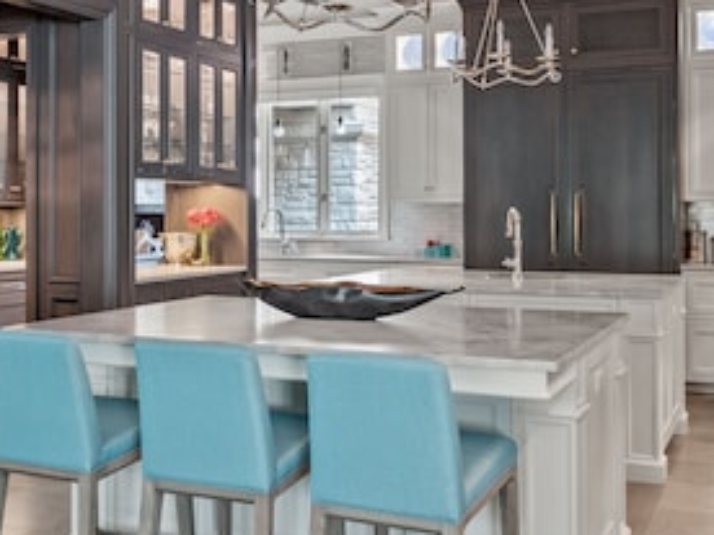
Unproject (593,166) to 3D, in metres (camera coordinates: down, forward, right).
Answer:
(-0.75, 7.25, 1.73)

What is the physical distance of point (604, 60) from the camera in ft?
23.5

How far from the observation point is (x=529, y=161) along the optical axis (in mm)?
7452

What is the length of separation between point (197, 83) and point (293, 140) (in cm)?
257

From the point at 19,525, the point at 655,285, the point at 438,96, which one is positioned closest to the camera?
the point at 19,525

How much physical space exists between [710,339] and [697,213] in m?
1.11

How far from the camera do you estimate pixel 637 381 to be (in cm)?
475

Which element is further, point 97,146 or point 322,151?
point 322,151

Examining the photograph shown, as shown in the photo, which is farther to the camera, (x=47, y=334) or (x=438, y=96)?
(x=438, y=96)

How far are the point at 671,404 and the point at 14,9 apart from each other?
167 inches

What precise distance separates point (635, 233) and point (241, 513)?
4.53 m

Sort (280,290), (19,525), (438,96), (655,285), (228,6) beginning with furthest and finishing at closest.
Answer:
(438,96) > (228,6) > (655,285) > (19,525) > (280,290)

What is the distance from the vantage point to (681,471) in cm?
500

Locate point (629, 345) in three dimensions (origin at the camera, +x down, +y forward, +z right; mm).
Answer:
(360, 4746, 1288)

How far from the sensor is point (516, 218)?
4808 mm

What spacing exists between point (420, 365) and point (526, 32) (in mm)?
5589

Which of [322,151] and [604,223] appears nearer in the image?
[604,223]

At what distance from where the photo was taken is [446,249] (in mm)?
8625

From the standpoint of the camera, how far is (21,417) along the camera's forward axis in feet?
9.52

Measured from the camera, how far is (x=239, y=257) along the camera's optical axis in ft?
22.8

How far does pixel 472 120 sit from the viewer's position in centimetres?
757

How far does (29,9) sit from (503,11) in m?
3.64

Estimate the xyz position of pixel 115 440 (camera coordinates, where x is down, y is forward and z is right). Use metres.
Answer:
(0.51, 2.95, -0.71)
